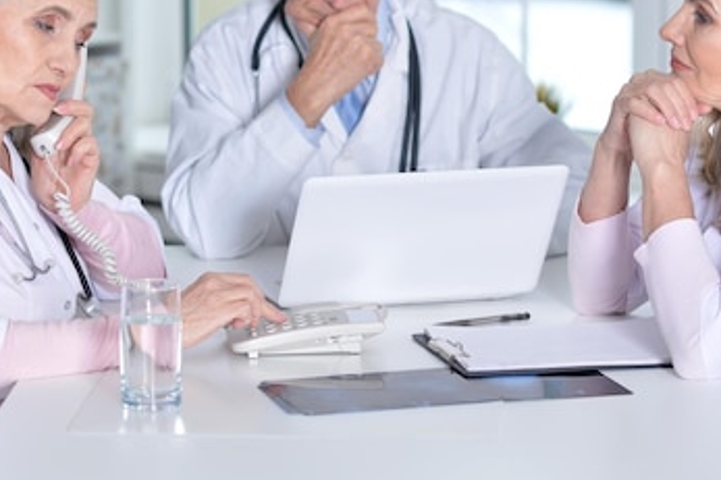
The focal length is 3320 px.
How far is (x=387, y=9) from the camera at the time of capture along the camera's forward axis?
16.7 feet

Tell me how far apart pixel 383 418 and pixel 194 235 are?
1.29m

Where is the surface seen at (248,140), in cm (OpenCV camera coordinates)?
(-16, -14, 470)

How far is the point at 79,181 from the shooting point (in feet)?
13.6

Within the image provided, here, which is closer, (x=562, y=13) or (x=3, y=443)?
(x=3, y=443)

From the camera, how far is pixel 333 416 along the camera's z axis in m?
3.40

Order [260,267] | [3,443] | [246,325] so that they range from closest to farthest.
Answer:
[3,443]
[246,325]
[260,267]

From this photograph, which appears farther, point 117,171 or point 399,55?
point 117,171

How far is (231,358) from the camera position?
3.78 m

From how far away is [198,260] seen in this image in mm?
4626

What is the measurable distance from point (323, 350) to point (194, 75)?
1225mm

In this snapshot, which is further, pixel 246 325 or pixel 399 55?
pixel 399 55

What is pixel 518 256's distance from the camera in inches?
166

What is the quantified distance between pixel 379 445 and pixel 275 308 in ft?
2.25

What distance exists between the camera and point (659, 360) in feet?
12.3

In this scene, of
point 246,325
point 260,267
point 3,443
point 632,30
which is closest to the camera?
point 3,443

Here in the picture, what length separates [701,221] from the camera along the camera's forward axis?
4116 mm

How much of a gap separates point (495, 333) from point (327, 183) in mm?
268

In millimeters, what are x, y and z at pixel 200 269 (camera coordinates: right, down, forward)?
(-218, 40, 4519)

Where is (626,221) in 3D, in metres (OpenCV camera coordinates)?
(0.34, -0.02, 4.22)

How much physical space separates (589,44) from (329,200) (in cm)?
442

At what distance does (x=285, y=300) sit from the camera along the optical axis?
4107 mm

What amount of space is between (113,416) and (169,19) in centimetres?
635
